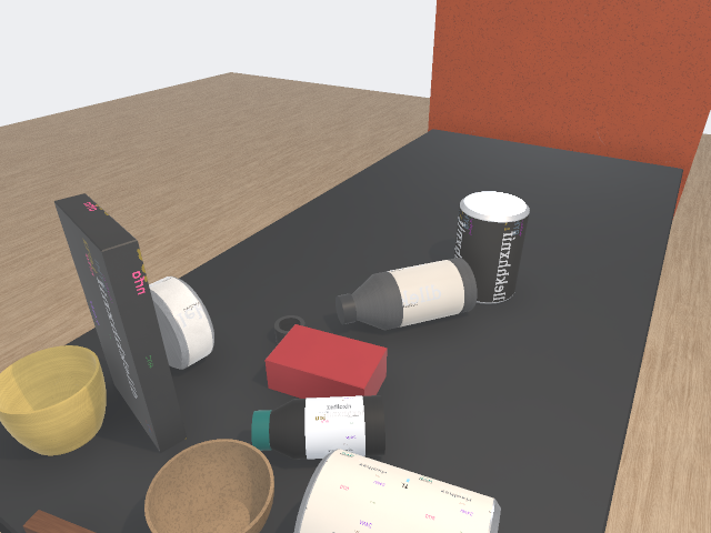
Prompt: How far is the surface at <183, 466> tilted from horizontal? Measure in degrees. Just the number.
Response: 78

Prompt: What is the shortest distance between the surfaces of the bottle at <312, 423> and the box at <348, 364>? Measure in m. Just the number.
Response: 0.005

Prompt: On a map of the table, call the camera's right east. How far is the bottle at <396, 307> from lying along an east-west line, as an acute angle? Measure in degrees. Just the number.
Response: 20

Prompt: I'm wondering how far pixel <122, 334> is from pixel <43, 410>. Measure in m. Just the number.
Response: 0.088

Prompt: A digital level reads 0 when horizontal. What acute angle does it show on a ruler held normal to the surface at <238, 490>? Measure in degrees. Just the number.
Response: 41

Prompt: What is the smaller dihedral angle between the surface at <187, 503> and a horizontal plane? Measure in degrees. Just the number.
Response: 51

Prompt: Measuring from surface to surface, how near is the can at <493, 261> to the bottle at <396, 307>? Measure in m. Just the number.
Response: 0.007

